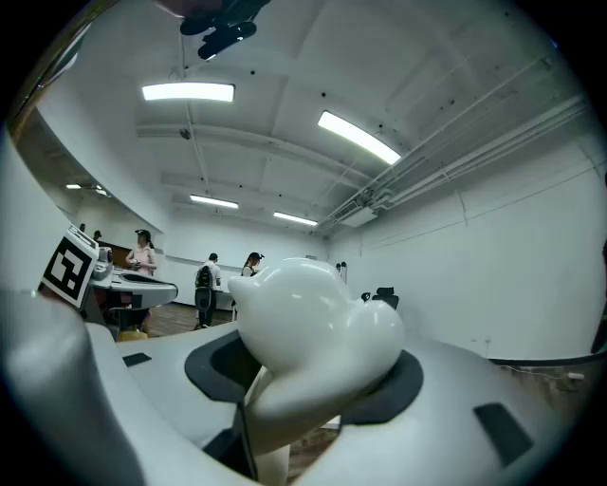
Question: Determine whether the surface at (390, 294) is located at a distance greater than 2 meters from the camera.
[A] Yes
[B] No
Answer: [A] Yes

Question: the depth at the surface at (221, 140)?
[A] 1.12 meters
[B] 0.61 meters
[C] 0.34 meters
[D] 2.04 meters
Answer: [D] 2.04 meters

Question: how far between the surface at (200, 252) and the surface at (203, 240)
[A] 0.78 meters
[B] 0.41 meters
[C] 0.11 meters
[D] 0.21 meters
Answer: [B] 0.41 meters

